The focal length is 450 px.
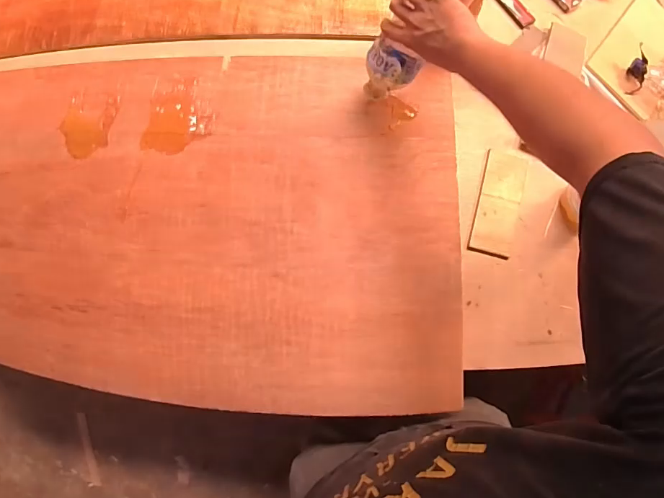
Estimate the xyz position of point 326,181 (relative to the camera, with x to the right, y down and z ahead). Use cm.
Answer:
(-0.9, -10.8, 70.7)

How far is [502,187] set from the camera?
0.713m

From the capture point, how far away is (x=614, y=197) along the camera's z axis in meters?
0.253

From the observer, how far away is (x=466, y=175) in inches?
28.15

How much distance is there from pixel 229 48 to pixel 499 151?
525mm

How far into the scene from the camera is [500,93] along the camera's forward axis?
1.291ft

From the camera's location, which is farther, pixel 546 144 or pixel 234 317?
pixel 234 317

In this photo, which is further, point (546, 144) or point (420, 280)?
point (420, 280)

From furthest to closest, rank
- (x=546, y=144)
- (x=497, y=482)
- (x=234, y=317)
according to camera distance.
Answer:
(x=234, y=317) > (x=546, y=144) > (x=497, y=482)

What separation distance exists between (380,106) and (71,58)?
25.34 inches

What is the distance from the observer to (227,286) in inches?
27.15

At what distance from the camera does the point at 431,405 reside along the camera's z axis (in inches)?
25.94

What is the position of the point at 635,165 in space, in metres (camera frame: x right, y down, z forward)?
(0.210, -0.052, 0.253)

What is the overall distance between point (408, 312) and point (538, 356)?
251mm

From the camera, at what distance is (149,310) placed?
68.4 centimetres

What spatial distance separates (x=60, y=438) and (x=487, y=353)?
1.572 m

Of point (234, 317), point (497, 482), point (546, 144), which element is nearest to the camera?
point (497, 482)

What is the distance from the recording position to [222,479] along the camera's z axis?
1411 millimetres

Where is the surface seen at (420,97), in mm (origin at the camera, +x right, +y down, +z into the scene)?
(151, -260, 724)

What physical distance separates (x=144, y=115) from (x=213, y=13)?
0.789 ft

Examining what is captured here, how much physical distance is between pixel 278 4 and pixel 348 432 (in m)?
0.951

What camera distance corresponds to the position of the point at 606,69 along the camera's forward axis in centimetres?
72.7
